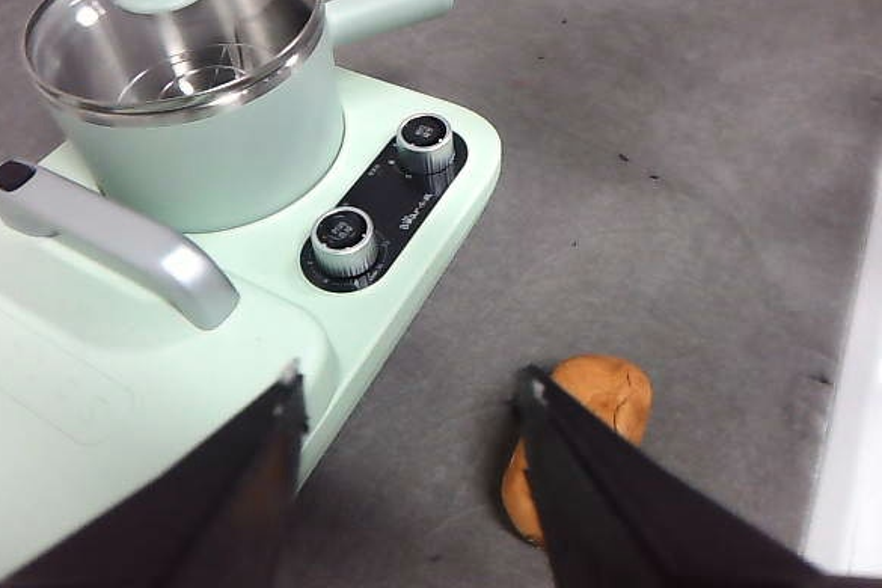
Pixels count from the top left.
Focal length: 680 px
Operator: need to line the fingers up with the potato seen at [608, 385], which way, left or right? Tell me briefly.
Robot: My answer: right.
Operator: Relative to the gripper, is the lid seen at [223, 14] on the left?
Robot: Yes.
Operator: tcp to the lid seen at [223, 14] along the approach axis, how far
A rough figure will do. Tell me briefly.
Robot: That'd be 29 centimetres.
Operator: Please tell me how far I should go up or down in the gripper's frame to center on the lid seen at [223, 14]. A rough figure will do. Tell me briefly.
Robot: Shift 5 centimetres up to line up.
